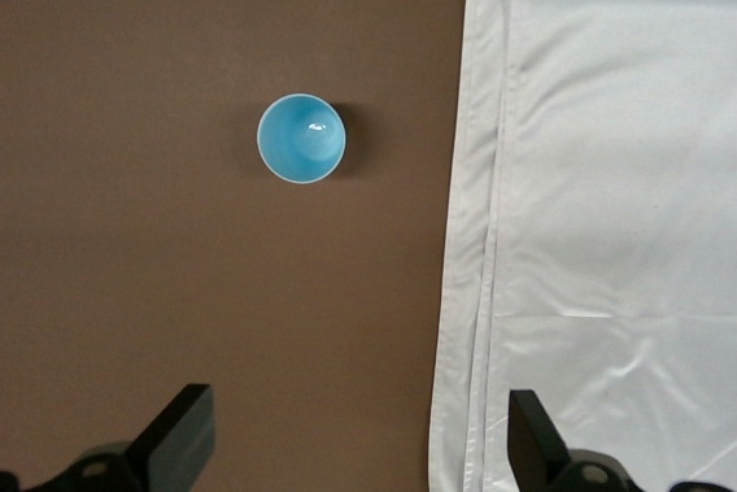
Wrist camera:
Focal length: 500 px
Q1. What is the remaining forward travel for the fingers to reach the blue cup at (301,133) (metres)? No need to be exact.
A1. 0.36

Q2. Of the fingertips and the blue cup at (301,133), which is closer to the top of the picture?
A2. the blue cup at (301,133)

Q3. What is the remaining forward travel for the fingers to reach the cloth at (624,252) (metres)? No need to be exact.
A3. 0.36

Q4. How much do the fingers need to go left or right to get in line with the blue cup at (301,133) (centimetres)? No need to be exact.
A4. left 8

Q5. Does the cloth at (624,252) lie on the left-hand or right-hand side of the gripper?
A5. right

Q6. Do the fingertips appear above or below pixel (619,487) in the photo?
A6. above

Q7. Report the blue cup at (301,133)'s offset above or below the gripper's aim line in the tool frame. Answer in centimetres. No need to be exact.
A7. up 12

